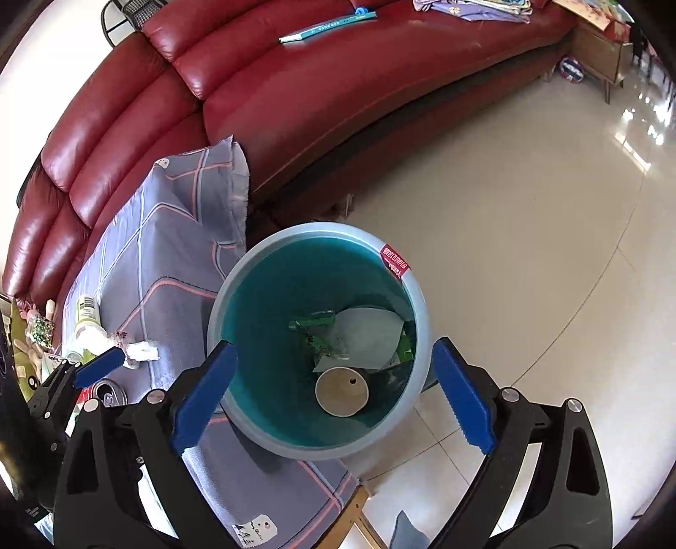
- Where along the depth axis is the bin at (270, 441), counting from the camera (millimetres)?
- 202 millimetres
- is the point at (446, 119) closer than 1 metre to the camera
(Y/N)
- Y
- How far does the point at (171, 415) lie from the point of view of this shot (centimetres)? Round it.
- 6 centimetres
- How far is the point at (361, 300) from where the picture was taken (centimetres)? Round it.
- 46 centimetres
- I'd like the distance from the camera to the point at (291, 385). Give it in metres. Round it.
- 0.36 metres
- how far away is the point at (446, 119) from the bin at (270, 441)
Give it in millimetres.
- 804 millimetres
